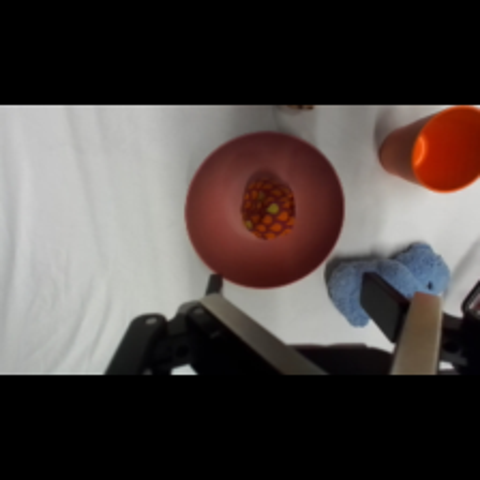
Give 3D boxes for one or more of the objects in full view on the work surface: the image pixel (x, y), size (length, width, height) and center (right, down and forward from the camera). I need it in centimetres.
1. red bowl: [215, 230]; [16.7, 16.6, 5.5]; [2.8, -3.3, 30.9] cm

